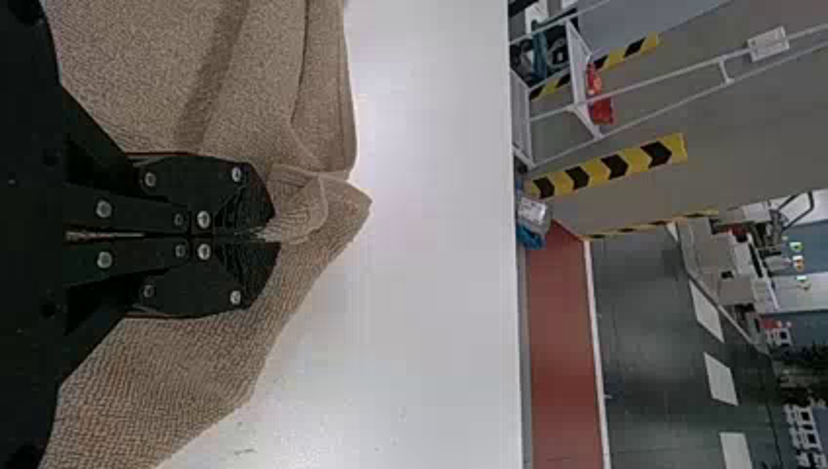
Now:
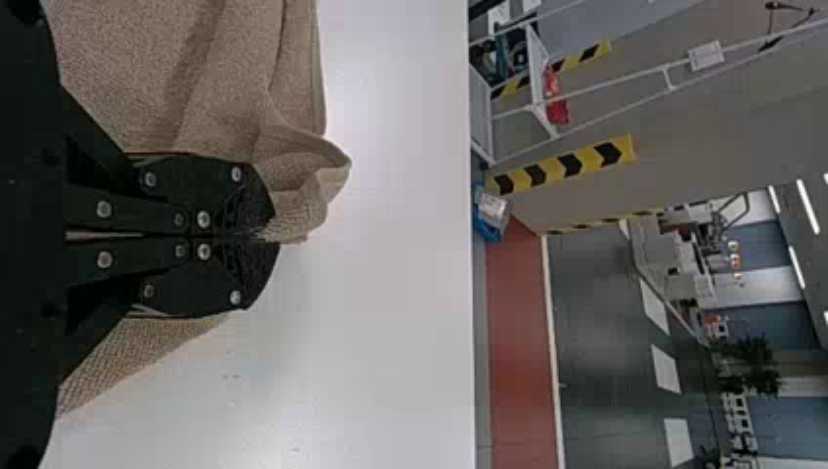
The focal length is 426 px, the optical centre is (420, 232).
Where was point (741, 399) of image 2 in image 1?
[807, 412]
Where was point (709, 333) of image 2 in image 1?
[769, 340]
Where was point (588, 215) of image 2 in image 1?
[636, 219]
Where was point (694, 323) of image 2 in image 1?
[751, 329]
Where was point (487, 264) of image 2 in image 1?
[527, 271]
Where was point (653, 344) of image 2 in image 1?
[705, 353]
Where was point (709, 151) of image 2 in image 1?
[773, 148]
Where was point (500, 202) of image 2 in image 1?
[541, 206]
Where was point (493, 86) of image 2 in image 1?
[531, 87]
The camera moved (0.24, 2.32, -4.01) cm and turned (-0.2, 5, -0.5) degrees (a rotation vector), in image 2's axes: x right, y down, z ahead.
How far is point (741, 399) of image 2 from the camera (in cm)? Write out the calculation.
Same point in image 1: (807, 412)
Lens distortion: small
Without the rotation = (807, 412) rotated by (0.2, -5, 0.5) degrees = (742, 401)
Parallax in y = 401 - 399 = 2 px, too small to triangulate
Depth by eye ≈ 1154.3 cm
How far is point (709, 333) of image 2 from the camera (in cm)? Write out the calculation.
Same point in image 1: (769, 340)
Lens distortion: small
Without the rotation = (769, 340) rotated by (0.2, -5, 0.5) degrees = (710, 334)
Parallax in x = 710 - 709 = 1 px, too small to triangulate
Depth by eye ≈ 1197.9 cm
